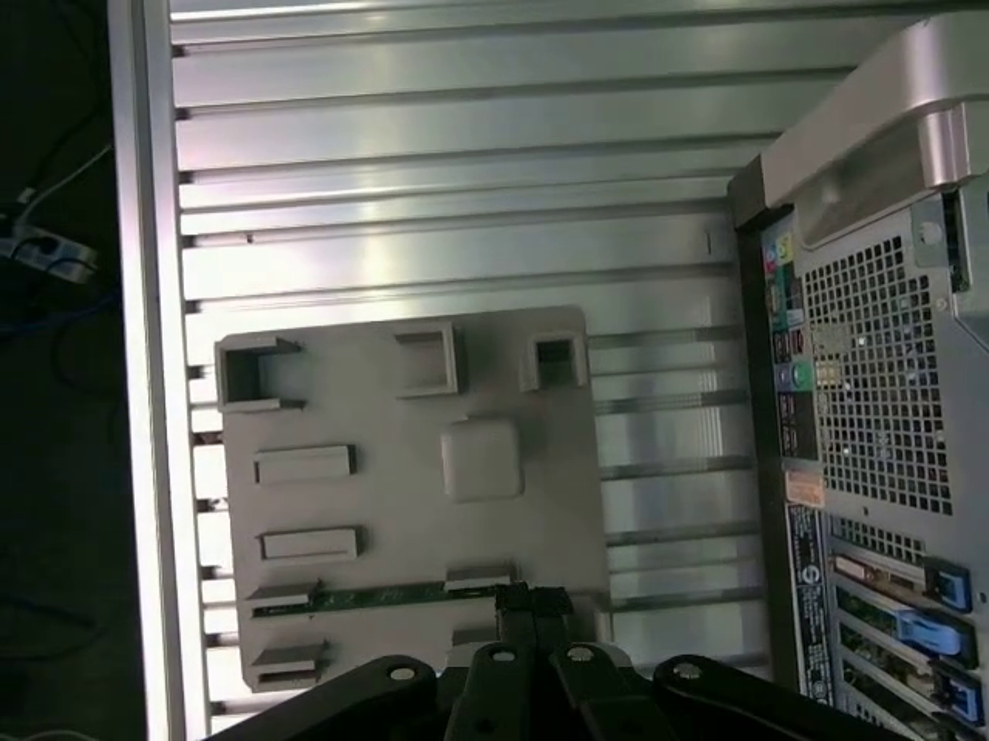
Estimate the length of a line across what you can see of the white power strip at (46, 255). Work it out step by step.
Actual size: about 7.4 cm
Edge pixels: (41, 271), (54, 235)
Size in pixels = sqrt((54 - 41)^2 + (271 - 235)^2) = 38 px
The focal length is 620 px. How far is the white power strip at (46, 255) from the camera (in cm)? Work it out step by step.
Depth = focal length * actual size / size in pixels = 620 * 7.4 / 38 = 120.7 cm
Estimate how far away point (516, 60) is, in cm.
37.6
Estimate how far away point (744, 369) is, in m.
0.371
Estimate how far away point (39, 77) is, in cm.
118.8
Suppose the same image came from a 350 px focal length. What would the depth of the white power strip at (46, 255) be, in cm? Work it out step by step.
Depth = focal length * actual size / size in pixels = 350 * 7.4 / 38 = 68.2 cm
